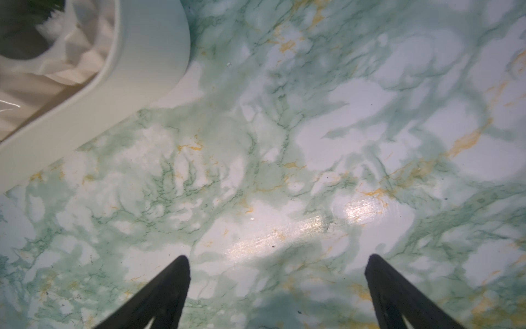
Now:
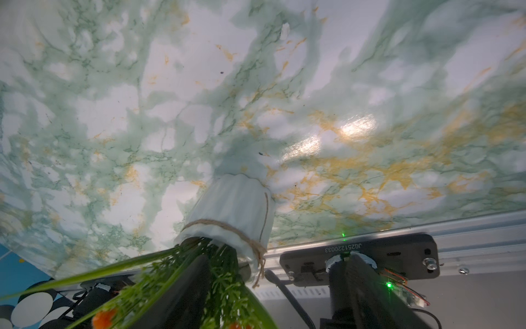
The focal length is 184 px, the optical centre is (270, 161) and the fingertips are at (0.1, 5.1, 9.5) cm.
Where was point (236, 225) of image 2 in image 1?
out of view
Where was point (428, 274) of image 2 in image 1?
out of view
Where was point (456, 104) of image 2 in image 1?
[477, 292]
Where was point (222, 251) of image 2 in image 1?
out of view
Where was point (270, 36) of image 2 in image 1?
[319, 229]
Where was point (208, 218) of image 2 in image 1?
out of view
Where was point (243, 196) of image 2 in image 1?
out of view
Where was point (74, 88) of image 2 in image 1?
[130, 240]
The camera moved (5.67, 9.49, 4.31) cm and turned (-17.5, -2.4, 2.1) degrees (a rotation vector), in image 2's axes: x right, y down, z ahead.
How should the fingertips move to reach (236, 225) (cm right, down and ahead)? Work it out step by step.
Match in image 1: out of view, so can't triangulate
Depth ~ 16.3 cm
Right of the camera ~ -3.0 cm
Down from the camera ~ 5.3 cm
From the fingertips = (right, down, depth) - fingertips = (-3.0, 5.3, 16.3) - (0.1, 5.1, 9.5) = (-3.1, 0.2, 6.8) cm
Between the fingers? no
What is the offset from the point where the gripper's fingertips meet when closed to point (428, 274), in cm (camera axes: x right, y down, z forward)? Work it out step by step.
Match in image 1: out of view, so can't triangulate
Depth ~ 22.8 cm
Right of the camera ~ 19.4 cm
Down from the camera ~ 13.1 cm
From the fingertips = (right, down, depth) - fingertips = (19.4, 13.1, 22.8) - (0.1, 5.1, 9.5) = (19.3, 8.0, 13.3) cm
Between the fingers? no
